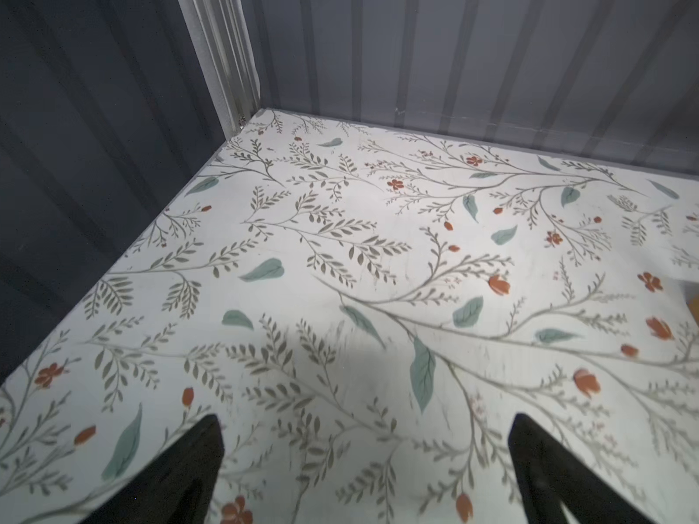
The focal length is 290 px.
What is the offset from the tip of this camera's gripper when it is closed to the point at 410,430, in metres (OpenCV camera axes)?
(0.028, 0.035, 0.062)

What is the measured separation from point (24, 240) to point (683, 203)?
0.546 metres

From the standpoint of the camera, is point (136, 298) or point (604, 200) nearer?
point (136, 298)

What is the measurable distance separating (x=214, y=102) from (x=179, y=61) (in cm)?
6.0

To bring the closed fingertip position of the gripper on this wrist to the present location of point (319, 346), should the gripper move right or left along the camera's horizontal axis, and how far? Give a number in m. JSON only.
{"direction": "left", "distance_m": 0.024}

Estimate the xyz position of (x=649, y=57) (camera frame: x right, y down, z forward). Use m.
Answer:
(0.281, -0.179, 0.259)

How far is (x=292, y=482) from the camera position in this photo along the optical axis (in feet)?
0.479

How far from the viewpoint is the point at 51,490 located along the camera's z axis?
14.9 centimetres

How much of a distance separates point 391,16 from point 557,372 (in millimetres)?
333

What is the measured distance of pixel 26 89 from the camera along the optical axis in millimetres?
208

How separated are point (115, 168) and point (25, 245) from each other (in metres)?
0.087

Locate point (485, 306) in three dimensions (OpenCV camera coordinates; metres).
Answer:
(0.095, 0.029, 0.200)

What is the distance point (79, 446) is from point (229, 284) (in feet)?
0.351

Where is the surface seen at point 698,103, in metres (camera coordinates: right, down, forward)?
(0.344, -0.146, 0.271)

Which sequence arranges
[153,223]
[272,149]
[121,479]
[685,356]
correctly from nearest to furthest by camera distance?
1. [121,479]
2. [685,356]
3. [153,223]
4. [272,149]

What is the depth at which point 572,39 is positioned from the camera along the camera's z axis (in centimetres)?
26.6

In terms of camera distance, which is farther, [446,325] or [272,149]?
[272,149]

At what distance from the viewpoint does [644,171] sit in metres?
0.285

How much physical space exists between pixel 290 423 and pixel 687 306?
0.914 ft

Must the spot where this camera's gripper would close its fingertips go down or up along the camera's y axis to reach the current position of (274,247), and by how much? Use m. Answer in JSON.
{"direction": "up", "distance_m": 0.060}

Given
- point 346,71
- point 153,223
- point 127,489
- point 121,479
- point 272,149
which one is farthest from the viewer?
point 346,71

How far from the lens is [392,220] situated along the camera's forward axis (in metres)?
0.250

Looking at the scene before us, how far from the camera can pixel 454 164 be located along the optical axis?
29.4cm

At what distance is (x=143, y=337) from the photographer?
0.634 ft

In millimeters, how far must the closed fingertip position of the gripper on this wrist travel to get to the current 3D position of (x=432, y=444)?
80

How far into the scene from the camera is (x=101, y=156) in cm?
26.1

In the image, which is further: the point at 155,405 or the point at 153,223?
the point at 153,223
